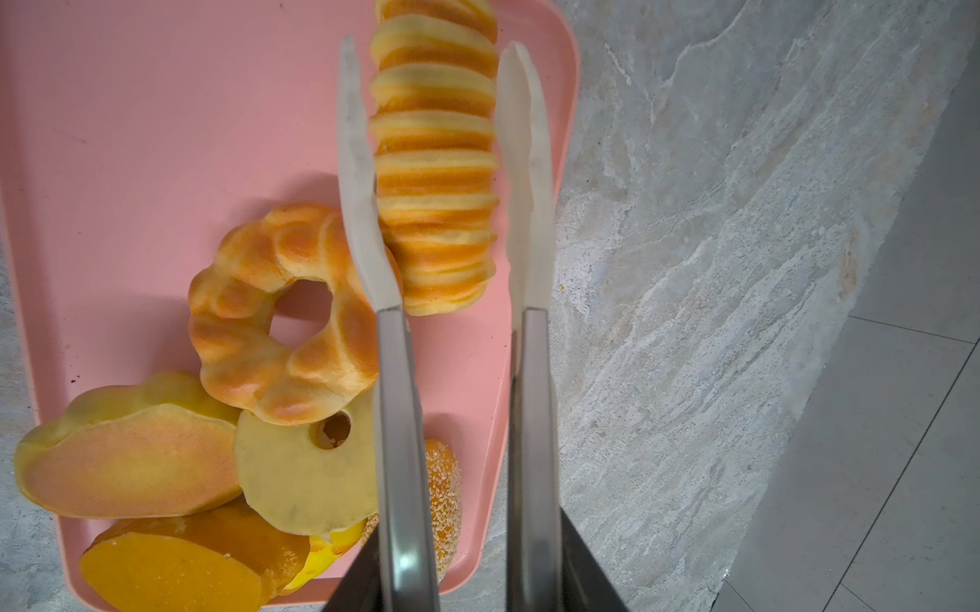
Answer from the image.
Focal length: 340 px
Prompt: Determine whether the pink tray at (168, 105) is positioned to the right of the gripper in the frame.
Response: no

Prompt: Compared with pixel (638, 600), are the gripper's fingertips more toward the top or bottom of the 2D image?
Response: The gripper's fingertips are closer to the top edge than pixel (638, 600).

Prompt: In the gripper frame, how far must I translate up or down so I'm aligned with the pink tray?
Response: Approximately 10.4 cm up.

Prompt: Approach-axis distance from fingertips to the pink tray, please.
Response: Around 13.7 cm to go.

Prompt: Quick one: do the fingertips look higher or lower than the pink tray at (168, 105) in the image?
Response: In the image, the fingertips appear lower than the pink tray at (168, 105).

